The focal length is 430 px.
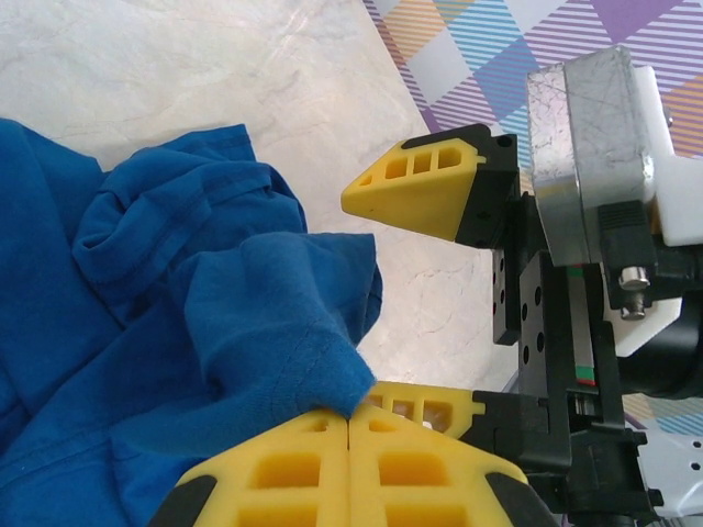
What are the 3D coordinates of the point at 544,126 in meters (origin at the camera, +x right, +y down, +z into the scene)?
(0.047, -0.033, 0.101)

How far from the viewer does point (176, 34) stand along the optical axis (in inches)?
15.67

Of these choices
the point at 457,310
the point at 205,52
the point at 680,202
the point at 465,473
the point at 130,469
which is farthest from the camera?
the point at 457,310

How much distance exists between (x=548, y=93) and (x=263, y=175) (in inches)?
10.66

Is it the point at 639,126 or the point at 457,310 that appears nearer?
the point at 639,126

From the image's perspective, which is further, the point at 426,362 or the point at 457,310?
the point at 457,310

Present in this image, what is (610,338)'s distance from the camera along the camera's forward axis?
0.135m

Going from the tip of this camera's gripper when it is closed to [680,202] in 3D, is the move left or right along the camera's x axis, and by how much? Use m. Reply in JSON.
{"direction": "right", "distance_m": 0.064}

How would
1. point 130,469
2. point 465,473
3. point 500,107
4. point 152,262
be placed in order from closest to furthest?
point 465,473
point 130,469
point 152,262
point 500,107

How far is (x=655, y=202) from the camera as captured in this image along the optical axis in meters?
0.086

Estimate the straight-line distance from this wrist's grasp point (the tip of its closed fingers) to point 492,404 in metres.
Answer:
0.056

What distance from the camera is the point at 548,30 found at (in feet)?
1.983

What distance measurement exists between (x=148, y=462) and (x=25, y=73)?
10.76 inches

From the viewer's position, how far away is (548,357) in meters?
0.130

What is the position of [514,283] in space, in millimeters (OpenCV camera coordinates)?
(74, 8, 189)

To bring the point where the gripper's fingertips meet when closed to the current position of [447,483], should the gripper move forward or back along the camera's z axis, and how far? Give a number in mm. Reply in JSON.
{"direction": "back", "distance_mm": 29}

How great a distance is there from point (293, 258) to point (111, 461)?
15.6 centimetres

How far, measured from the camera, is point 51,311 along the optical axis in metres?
0.210

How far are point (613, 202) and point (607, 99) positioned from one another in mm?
26

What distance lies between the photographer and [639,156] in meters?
0.087

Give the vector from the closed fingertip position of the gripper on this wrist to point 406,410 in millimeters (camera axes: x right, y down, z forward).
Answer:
(20, 13, 49)

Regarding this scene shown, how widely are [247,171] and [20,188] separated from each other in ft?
0.509

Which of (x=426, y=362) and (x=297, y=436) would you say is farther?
(x=426, y=362)

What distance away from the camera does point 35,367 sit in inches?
8.20

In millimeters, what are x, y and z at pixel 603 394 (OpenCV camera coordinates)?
(77, 39, 127)

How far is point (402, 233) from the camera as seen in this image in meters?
0.524

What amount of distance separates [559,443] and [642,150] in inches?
3.14
